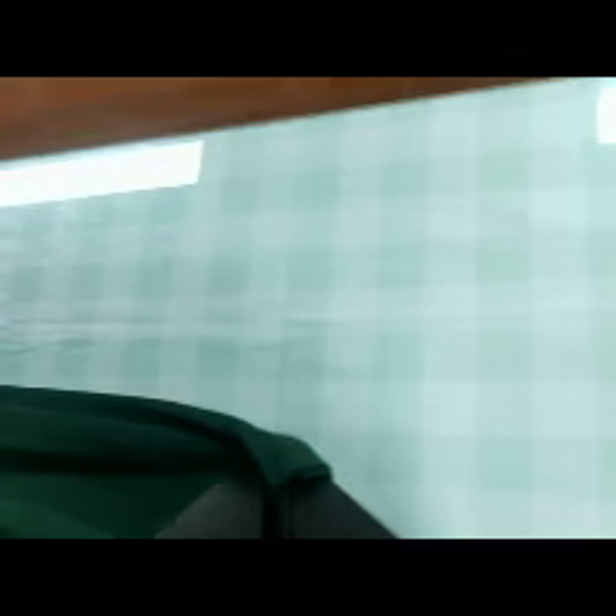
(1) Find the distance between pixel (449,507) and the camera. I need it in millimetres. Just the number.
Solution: 441
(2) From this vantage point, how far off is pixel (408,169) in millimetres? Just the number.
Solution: 530
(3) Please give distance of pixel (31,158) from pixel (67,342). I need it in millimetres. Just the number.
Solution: 229
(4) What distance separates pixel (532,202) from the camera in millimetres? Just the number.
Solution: 485
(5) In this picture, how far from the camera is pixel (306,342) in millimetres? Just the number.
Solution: 516
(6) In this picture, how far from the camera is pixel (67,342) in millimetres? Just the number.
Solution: 599
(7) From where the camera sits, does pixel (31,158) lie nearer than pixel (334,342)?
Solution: No.
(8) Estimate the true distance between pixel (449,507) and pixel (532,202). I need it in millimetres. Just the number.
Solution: 240
